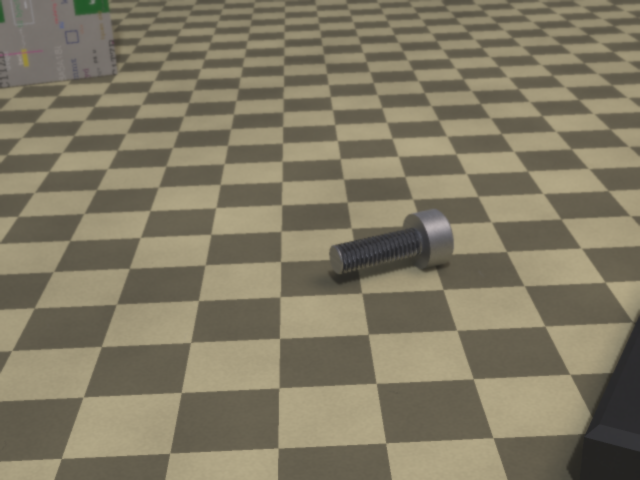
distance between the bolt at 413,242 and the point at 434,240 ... 0.6 centimetres.
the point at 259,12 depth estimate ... 60.4 centimetres.
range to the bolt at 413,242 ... 24.3 centimetres.
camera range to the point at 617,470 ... 15.9 centimetres.
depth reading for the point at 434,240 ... 24.0 centimetres.
